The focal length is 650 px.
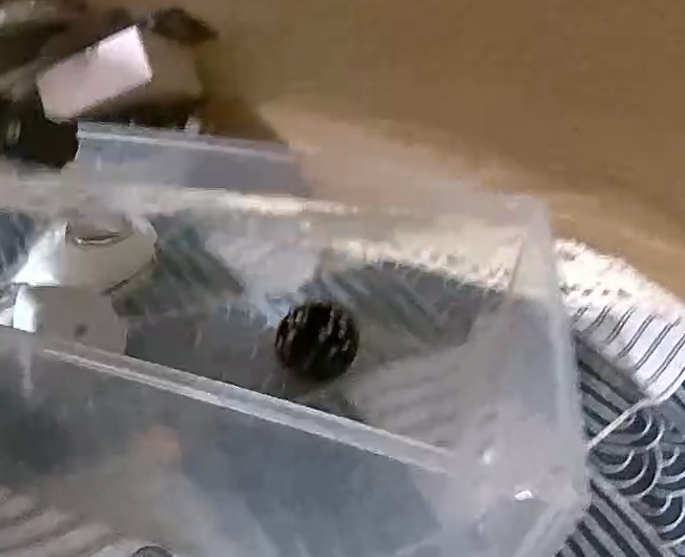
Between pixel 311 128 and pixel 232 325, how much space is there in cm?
16.5

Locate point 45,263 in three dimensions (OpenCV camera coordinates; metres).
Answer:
(-0.123, -0.010, 0.254)

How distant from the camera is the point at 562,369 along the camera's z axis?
0.17m

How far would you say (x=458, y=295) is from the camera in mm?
325

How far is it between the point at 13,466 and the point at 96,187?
179mm

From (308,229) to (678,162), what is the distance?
224 mm

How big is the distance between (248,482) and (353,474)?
0.094 feet

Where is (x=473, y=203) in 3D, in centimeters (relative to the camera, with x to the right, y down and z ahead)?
(5.5, -3.2, 26.6)

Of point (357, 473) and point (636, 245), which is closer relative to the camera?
point (357, 473)

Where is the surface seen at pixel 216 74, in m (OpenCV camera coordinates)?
(-0.071, -0.131, 0.393)

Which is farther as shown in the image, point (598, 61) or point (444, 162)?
point (444, 162)

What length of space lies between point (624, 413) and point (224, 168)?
0.21 m

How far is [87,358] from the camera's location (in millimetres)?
141

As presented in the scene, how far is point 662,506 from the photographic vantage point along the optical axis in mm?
227

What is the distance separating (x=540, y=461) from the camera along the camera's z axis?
144mm

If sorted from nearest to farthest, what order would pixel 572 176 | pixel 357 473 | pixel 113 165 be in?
pixel 357 473 < pixel 113 165 < pixel 572 176

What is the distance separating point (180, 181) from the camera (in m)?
0.31

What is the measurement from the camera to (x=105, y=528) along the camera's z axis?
0.18 m

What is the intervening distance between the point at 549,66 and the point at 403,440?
282 mm

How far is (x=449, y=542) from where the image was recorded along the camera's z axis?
0.14 m

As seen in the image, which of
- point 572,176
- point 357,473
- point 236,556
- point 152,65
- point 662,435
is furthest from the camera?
point 572,176

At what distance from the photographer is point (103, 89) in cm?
33.1

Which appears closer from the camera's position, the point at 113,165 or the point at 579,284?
the point at 113,165
